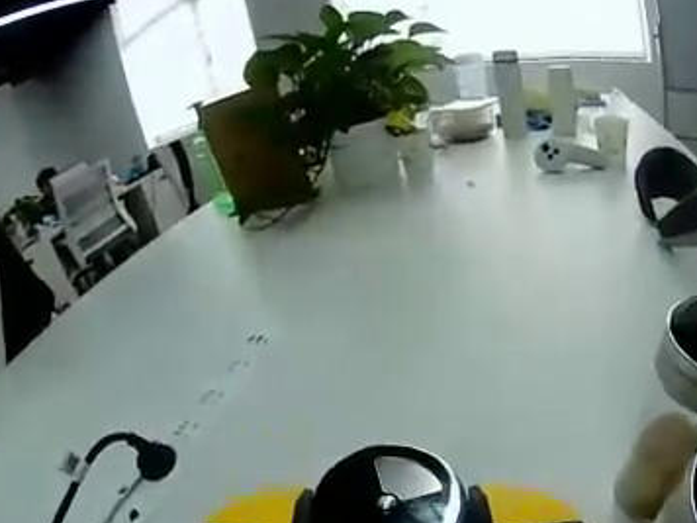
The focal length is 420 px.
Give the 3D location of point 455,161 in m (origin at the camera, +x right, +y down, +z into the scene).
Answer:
(0.225, -0.219, 0.850)

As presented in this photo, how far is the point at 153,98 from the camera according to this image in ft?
11.143

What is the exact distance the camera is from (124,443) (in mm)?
330

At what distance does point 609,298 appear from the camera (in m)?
0.332

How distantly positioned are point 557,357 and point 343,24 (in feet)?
2.268

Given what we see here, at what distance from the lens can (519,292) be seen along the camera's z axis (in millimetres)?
382

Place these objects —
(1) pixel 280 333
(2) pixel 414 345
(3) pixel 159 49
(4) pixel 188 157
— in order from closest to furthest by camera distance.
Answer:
(2) pixel 414 345
(1) pixel 280 333
(4) pixel 188 157
(3) pixel 159 49

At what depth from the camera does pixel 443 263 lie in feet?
1.545

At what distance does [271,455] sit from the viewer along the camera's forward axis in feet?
0.933

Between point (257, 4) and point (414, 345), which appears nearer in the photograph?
point (414, 345)

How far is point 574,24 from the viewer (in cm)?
166.8

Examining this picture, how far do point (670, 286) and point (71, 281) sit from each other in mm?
2895

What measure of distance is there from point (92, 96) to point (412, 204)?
454.8cm

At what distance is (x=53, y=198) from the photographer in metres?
2.265

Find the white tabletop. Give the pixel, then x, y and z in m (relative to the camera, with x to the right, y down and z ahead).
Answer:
(443,292), at (0.098, 0.032, 0.416)

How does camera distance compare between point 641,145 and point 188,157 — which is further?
point 188,157

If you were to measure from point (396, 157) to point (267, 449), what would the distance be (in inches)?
24.73

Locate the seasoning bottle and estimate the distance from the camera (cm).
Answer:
(388, 522), 9.1 cm

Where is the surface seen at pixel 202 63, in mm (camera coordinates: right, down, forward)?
(-1221, -1634, 2960)
